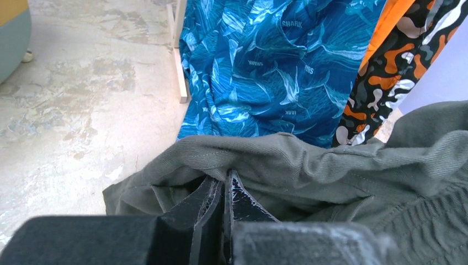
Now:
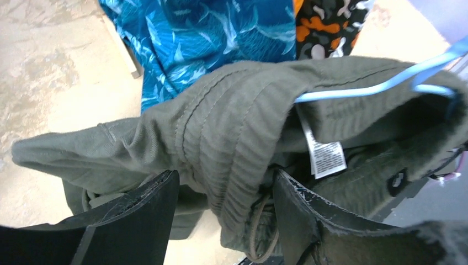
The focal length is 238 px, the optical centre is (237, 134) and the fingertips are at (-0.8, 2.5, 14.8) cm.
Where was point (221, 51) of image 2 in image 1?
[275, 102]
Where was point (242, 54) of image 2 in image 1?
[300, 105]
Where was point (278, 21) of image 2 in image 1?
[341, 89]
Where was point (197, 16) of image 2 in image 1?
[264, 70]
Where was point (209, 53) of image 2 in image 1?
[262, 102]
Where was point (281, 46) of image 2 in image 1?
[334, 111]
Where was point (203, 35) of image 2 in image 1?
[260, 86]
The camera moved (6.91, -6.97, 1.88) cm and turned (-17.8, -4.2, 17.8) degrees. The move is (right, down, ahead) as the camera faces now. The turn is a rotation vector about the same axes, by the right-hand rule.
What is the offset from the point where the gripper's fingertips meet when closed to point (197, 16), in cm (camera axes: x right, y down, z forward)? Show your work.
Match in image 1: (264, 70)
Lens distortion: small
Corrected for the turn = (264, 70) rotated by (17.8, 4.2, -17.8) degrees = (250, -29)
Disparity in x = 250 - 197 = 53 px
Pixels from centre = 250 - 237 = 13 px
Depth = (focal length * move right - pixels from centre * move ahead) / disparity = (238 * 6.91 - 13 * 1.88) / 53 = (1644.58 - 24.44) / 53 = 1620.14 / 53 = 30.6 cm
Right of the camera = (x - centre x) * depth / focal length = (197 - 237) * 30.6 / 238 = -5.1 cm
Down from the camera = (y - centre y) * depth / focal length = (16 - 134) * 30.6 / 238 = -15.2 cm
Offset = (right, down, depth) - fingertips = (-5.1, -15.2, 30.6) - (-0.8, 2.5, 14.8) = (-4.3, -17.7, 15.8) cm
Between the fingers? no
